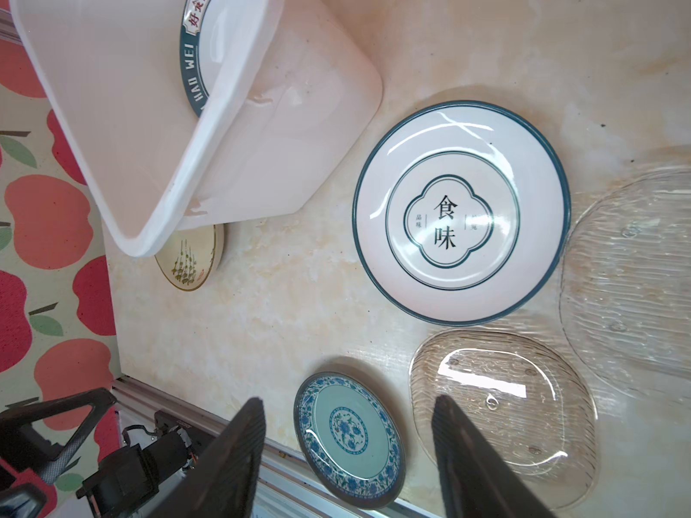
How far into the scene is the point at (232, 180), counting from the camera in inches?
~8 in
How far into the scene is the point at (504, 362), counting from the camera in inches?
~10 in
How far into the scene is the point at (165, 28), counting from the camera in inches?
~14 in
How far into the scene is the point at (402, 439), counting from the camera in inches?
~13 in
How far into the scene is the point at (484, 242), counting from the camera in inches?
~10 in
